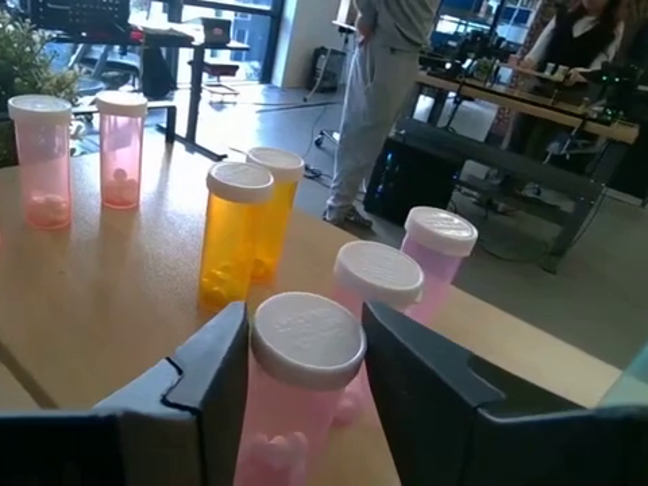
> Is the cap at x=305, y=336 at a distance of more than 23 mm from the gripper's fingertips, in a straight line?
No
> Toward the cap at x=305, y=336, how far does the upright pink bottle at x=301, y=392 need to go in each camera direction: left/right, up/down, forward/back?
Right by 1 mm, up by 12 mm, forward by 2 mm
